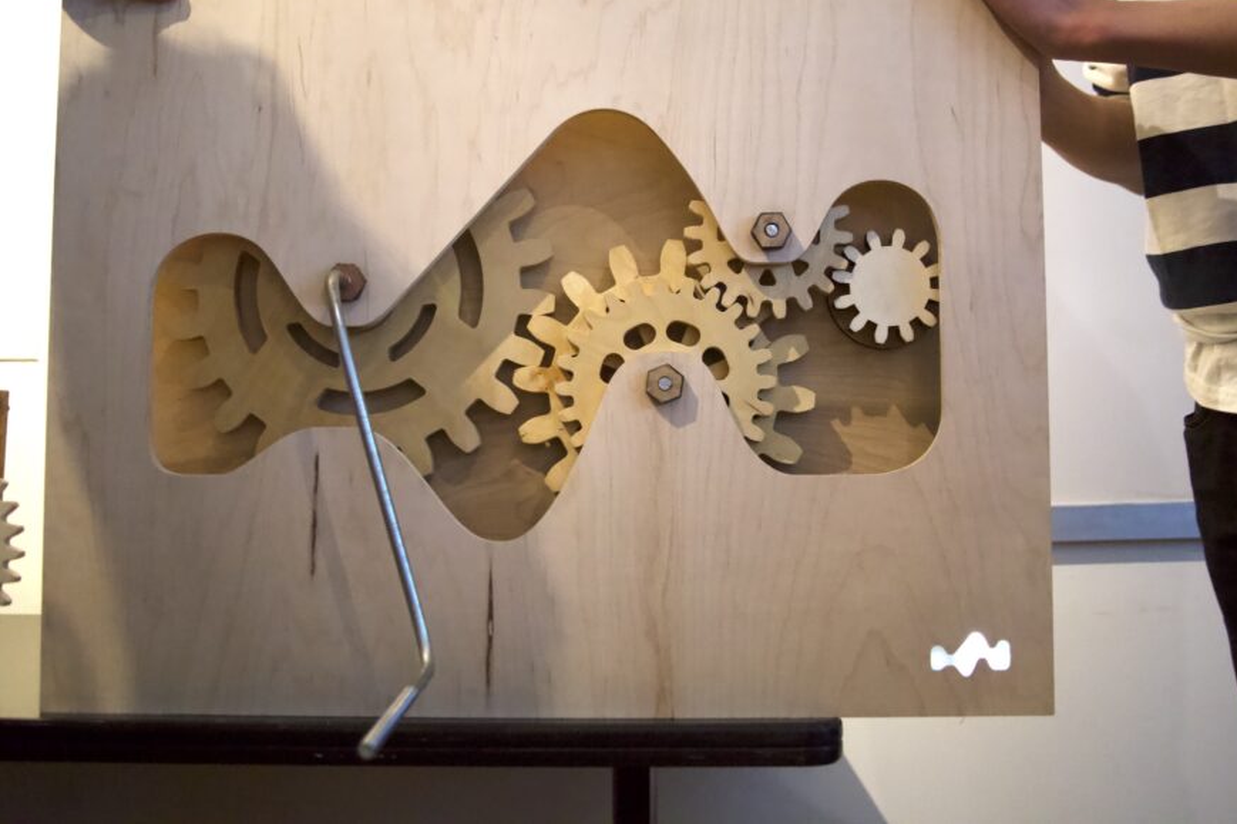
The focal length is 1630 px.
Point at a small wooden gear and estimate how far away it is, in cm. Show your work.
Pixel: (655, 332)
Edges: (518, 372), (797, 357)
Size in the image = √((797 − 518)² + (372 − 357)²) = 279 px
Real size ≈ 21.4 cm
Depth = focal length × real size ÷ size in the image = 1630 × 21.4 ÷ 279 = 125.0 cm
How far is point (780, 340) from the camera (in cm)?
126.7
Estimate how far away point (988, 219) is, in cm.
121.5
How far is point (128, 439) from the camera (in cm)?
122.3
